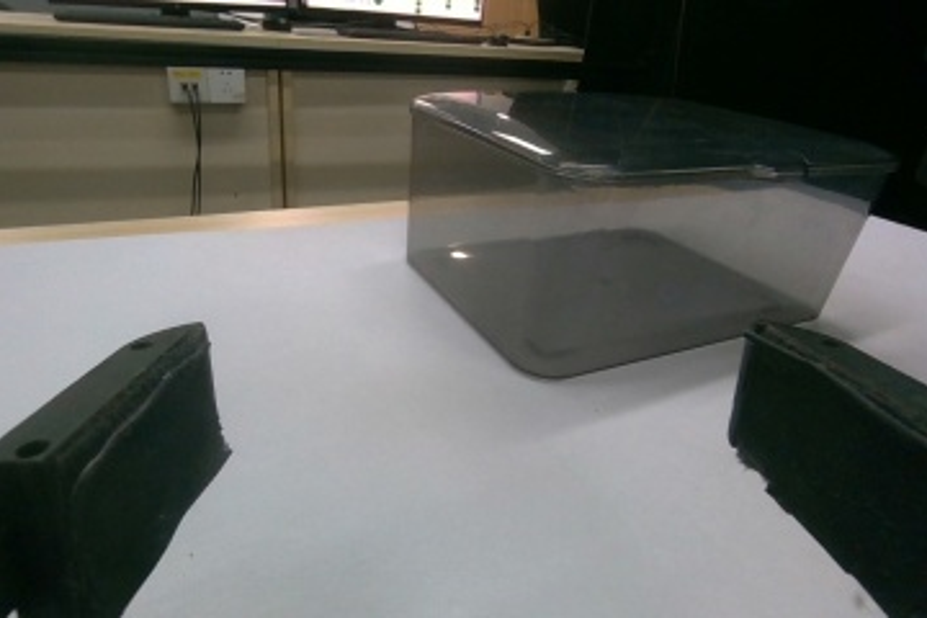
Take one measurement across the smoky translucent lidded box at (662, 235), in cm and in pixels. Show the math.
Actual size: about 25.9 cm
Opposite edges: (408, 235), (858, 235)
Size in pixels = 858 - 408 = 450 px
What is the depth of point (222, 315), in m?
0.298
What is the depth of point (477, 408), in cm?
24.4
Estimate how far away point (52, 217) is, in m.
1.289
